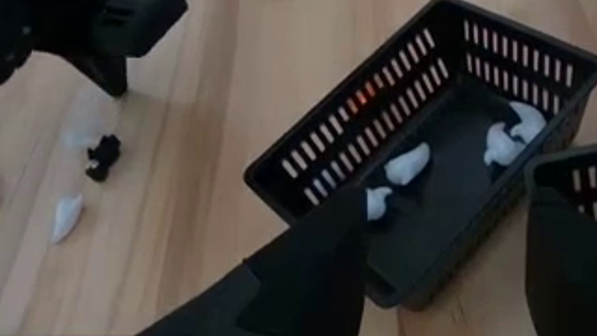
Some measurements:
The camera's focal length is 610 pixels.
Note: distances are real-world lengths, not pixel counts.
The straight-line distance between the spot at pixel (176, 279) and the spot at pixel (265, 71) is 15.8 centimeters.
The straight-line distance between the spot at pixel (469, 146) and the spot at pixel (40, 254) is 28.1 centimeters.
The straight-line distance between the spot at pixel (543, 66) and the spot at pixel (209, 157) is 22.0 centimeters.
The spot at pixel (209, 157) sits 40.9 centimeters from the camera.
